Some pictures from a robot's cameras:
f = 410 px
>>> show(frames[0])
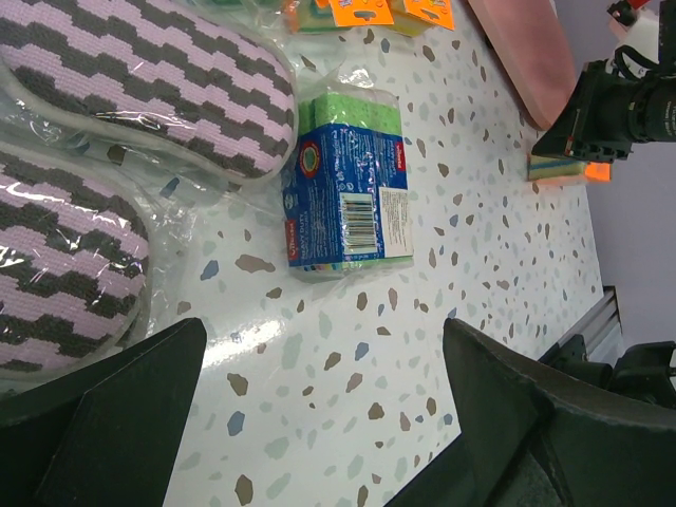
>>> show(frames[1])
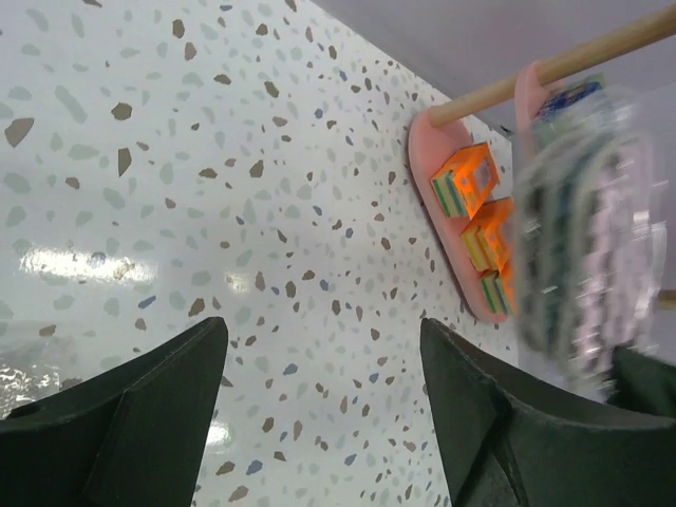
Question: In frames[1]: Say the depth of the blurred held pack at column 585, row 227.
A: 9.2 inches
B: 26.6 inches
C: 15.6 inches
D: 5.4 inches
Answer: A

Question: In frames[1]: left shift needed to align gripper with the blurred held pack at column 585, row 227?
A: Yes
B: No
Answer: B

